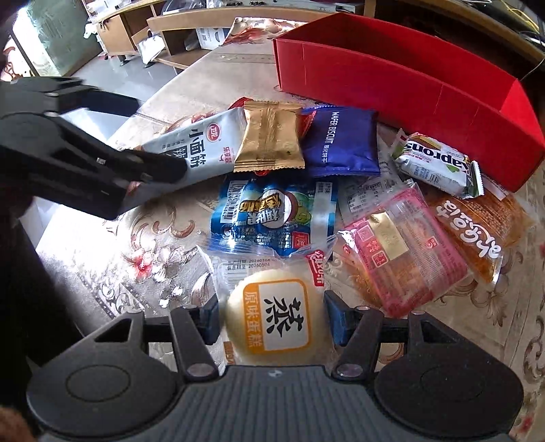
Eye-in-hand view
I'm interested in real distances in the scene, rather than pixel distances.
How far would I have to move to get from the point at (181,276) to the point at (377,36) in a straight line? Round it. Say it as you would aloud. Forty centimetres.
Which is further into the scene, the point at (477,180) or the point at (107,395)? The point at (477,180).
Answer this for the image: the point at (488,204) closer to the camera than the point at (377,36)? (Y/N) Y.
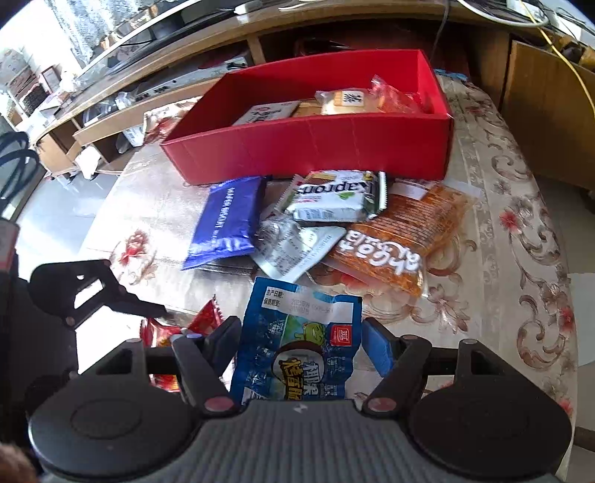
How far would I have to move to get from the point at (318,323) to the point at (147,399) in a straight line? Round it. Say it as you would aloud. Nine centimetres.
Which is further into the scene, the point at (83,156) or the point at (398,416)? The point at (83,156).
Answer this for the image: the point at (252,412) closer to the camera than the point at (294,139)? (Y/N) Y.
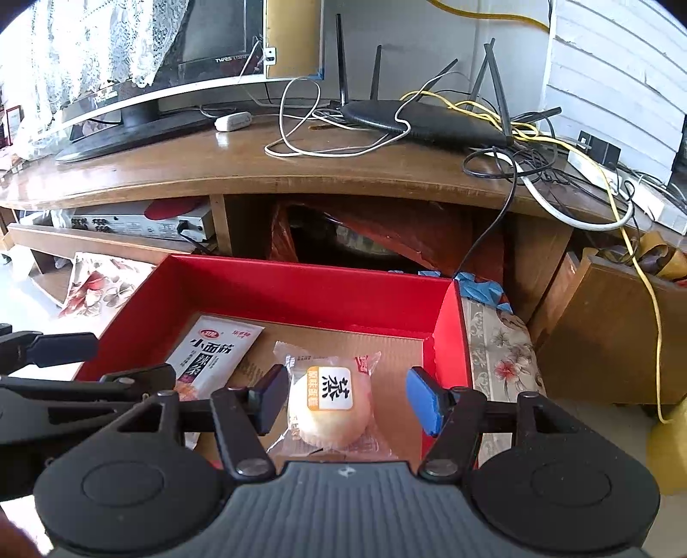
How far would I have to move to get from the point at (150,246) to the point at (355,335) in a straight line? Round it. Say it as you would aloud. Twenty-six centimetres.
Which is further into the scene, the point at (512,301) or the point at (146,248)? The point at (512,301).
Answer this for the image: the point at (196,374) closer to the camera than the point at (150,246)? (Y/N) Y.
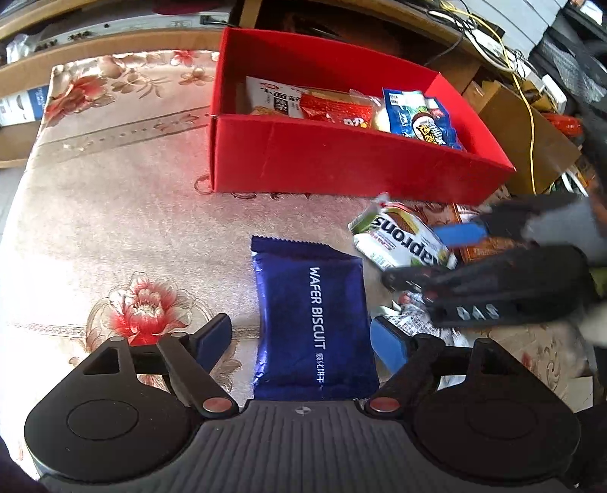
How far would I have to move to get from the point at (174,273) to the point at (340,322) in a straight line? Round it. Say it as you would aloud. Ten centimetres.
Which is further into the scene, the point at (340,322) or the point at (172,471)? The point at (340,322).
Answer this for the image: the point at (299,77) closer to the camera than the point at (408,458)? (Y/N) N.
